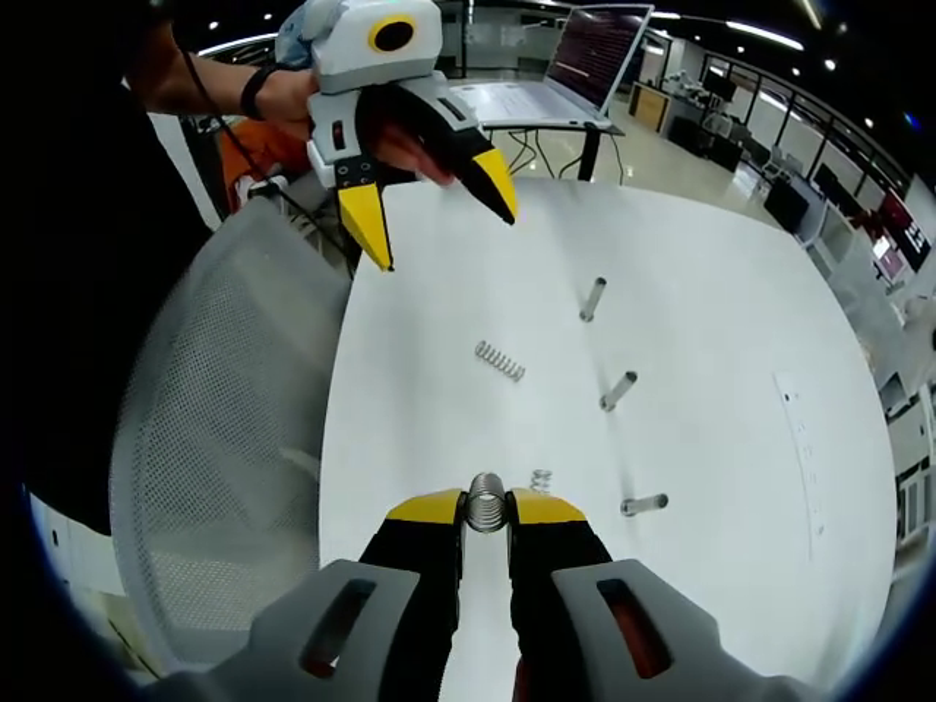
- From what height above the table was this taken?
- 25.9cm
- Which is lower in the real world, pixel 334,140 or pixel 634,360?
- pixel 634,360
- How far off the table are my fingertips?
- 12.0cm
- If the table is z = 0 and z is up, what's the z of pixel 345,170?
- 19.9cm
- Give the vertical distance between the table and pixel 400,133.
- 19.6cm
